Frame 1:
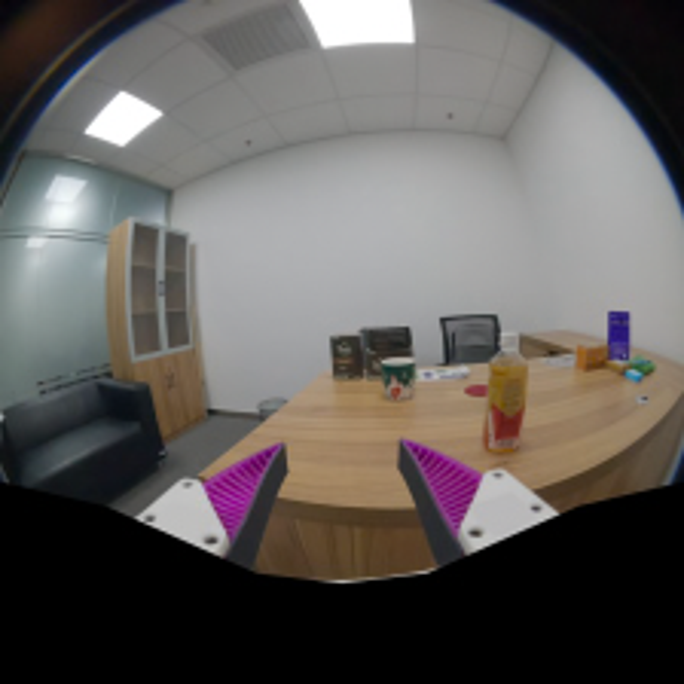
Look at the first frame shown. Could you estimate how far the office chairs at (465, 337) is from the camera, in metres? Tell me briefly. Looks like 1.61m.
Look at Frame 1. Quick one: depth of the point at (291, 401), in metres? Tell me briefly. Maybe 0.70m.
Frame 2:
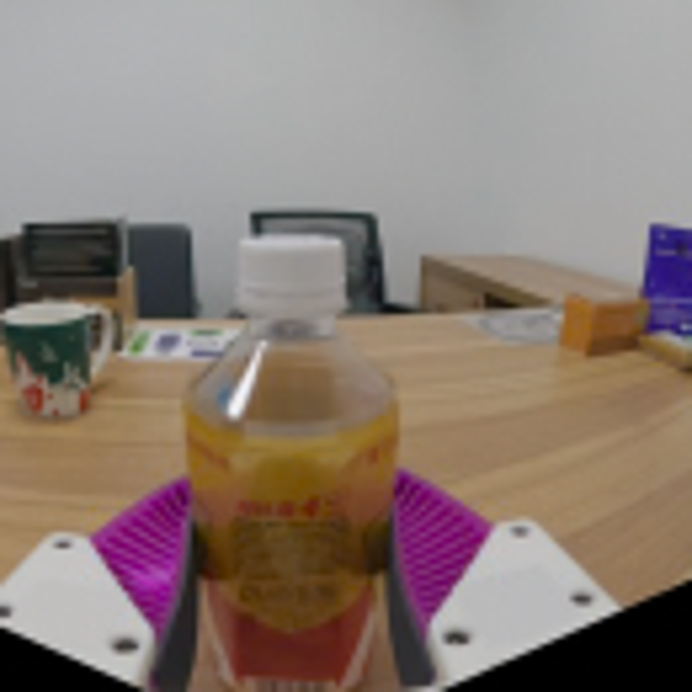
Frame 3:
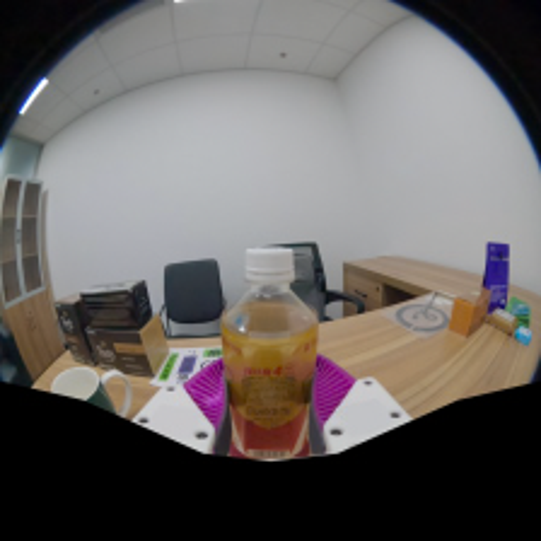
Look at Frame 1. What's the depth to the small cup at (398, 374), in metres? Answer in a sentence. The camera is 0.64m from the small cup at (398, 374).
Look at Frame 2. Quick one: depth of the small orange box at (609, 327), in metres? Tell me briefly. Estimated at 0.61m.
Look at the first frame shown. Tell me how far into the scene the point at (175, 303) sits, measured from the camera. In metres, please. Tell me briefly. Roughly 2.00m from the viewpoint.
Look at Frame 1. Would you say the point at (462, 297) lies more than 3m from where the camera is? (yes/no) no
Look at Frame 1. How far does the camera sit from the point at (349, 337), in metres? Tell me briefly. 0.87m from the camera.
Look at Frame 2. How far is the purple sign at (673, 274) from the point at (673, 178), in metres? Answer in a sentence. It comes to 0.65m.
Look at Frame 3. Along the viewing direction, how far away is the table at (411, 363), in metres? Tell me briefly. Roughly 0.28m.
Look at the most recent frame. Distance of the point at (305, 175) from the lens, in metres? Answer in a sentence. It's 1.55m away.
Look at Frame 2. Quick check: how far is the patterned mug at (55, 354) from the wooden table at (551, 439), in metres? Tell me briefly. Estimated: 0.44m.
